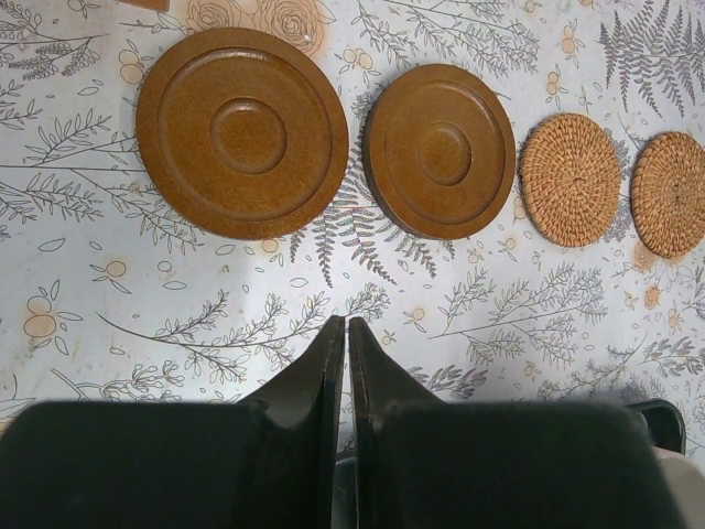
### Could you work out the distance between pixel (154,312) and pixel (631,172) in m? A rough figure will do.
0.37

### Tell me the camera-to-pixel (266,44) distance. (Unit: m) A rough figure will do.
0.22

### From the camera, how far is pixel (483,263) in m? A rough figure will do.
0.30

